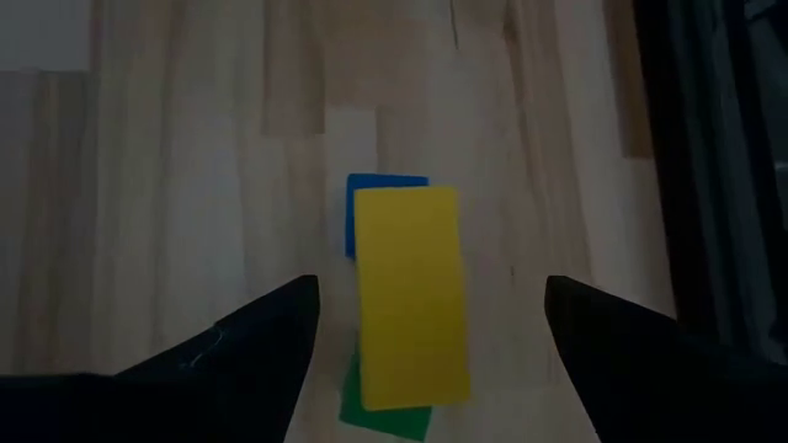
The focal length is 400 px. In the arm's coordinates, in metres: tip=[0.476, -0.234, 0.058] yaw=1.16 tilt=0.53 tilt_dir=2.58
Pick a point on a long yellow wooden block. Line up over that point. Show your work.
Long yellow wooden block: at (410, 295)
Going straight down, the gripper lands at: (433, 291)
Error right in the picture ≈ -0.006 m
Error up in the picture ≈ -0.001 m
Picture right, in the arm's axes = (cos(yaw), sin(yaw)) = (cos(1.16), sin(1.16)) = (0.399, 0.917)
Picture up, in the arm's axes = (-sin(yaw), cos(yaw)) = (-0.917, 0.399)
Move = error right × picture right + error up × picture up = -0.006 × (0.399, 0.917) + (-0.001) × (-0.917, 0.399) = (-0.001, -0.006) m
New position = tip + move = (0.476, -0.234) + (-0.001, -0.006) = (0.475, -0.240) m
Distance to move = √((-0.001)² + (-0.006)²) = 0.006 m
Lined up before the move (within 0.02 m)? 0.006 < 0.02, so yes
